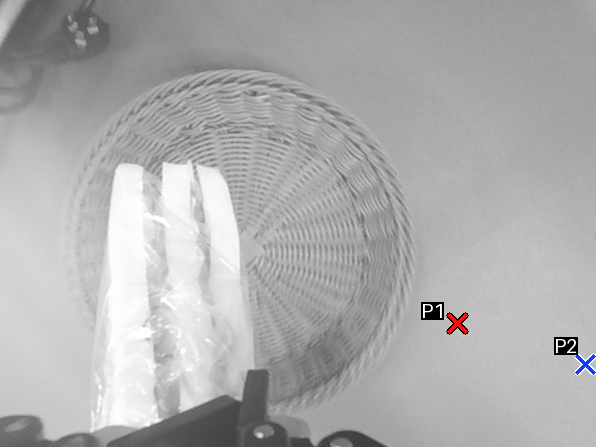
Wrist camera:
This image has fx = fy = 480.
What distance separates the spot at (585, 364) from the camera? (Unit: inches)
Maybe 17 in.
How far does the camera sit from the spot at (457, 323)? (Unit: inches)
It's 17 in away.
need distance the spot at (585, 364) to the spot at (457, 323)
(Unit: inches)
It comes to 5 in.
